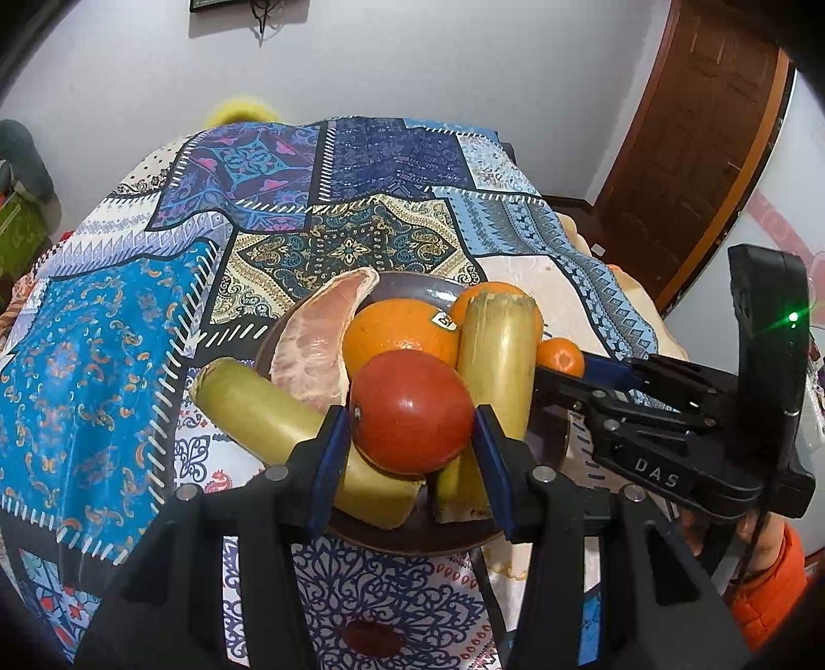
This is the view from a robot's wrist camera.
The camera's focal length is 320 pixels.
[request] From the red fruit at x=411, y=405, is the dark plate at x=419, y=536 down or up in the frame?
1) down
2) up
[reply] 1)
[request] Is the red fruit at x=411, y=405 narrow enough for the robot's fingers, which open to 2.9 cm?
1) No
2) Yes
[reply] 1)
